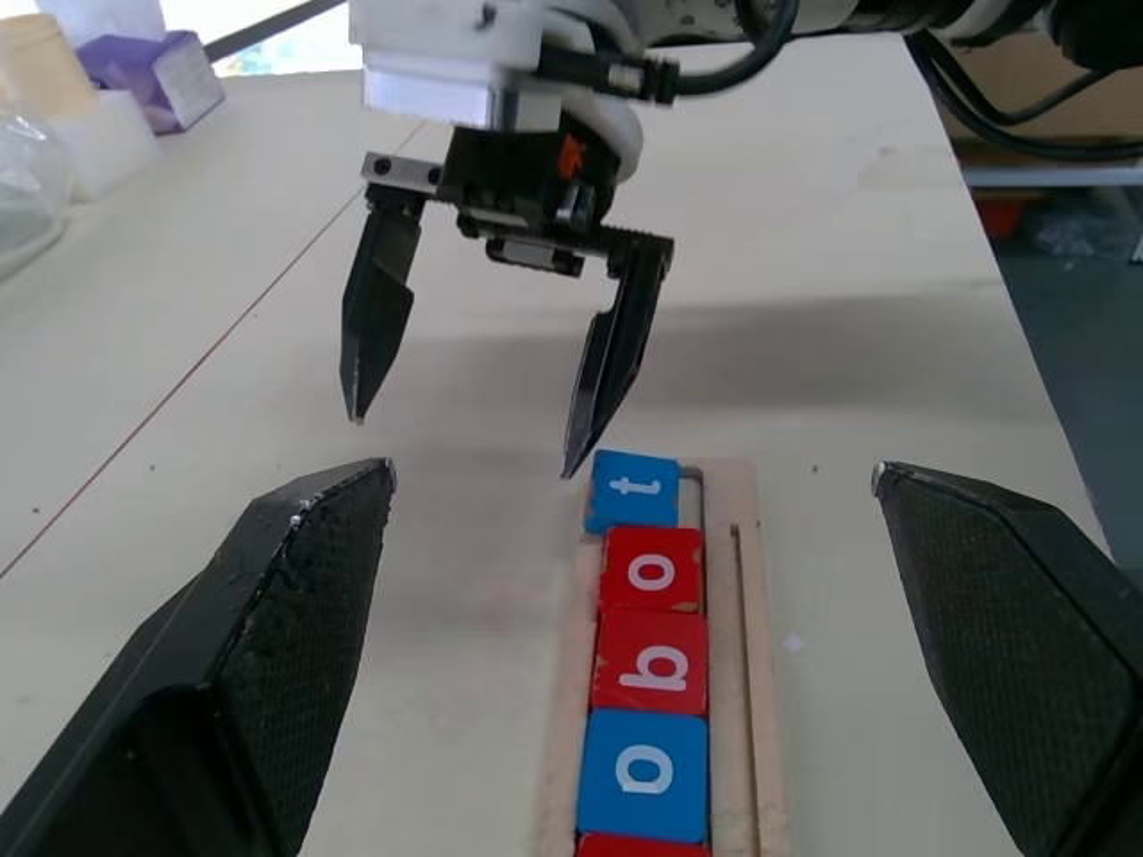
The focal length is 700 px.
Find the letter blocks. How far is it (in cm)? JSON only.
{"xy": [650, 634], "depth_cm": 20.5}
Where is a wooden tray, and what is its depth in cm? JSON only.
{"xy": [756, 590], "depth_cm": 21.5}
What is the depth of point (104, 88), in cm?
55.1
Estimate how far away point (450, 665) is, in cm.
21.0
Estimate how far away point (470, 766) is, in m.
0.189
